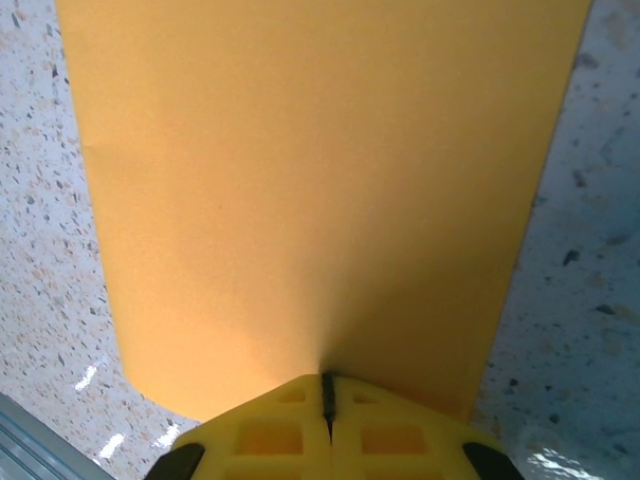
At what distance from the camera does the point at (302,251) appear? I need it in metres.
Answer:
It's 0.082 metres away.
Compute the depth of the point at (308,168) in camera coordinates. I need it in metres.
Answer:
Roughly 0.074 metres from the viewpoint.
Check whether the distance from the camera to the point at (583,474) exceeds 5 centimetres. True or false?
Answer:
true
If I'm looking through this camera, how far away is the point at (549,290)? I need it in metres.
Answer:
I'd say 0.060 metres.
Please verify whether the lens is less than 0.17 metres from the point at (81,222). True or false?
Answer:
true
